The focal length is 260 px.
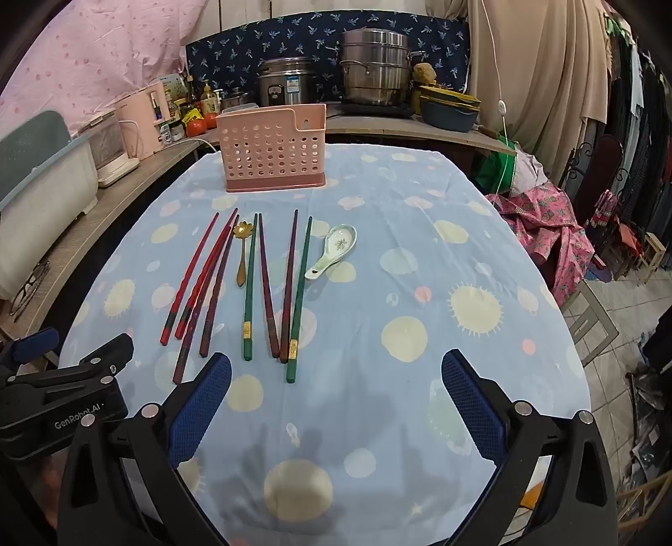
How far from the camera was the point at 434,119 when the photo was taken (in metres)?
0.751

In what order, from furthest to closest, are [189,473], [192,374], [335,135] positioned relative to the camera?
1. [335,135]
2. [192,374]
3. [189,473]

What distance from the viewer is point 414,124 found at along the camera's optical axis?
0.778 m

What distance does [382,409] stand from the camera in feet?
0.626

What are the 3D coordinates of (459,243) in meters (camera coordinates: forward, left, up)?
(0.331, -0.169, 0.053)

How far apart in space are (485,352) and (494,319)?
0.149 ft

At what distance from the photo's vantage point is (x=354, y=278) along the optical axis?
288 millimetres

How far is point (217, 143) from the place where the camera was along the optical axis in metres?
0.697

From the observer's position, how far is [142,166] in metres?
0.540

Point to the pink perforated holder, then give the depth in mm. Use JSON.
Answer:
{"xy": [272, 148], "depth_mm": 384}

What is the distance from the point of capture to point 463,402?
87 millimetres

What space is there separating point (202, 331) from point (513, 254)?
41.9 centimetres

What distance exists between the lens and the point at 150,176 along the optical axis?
0.454 meters

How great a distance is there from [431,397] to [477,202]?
0.386 meters

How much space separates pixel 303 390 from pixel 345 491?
92 millimetres

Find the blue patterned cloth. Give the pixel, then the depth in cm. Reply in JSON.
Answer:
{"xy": [420, 235], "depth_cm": 33.9}

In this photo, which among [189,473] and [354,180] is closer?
[189,473]

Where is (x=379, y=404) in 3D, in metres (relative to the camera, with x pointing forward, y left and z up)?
(0.194, -0.034, -0.099)

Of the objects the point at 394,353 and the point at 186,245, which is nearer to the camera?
the point at 394,353
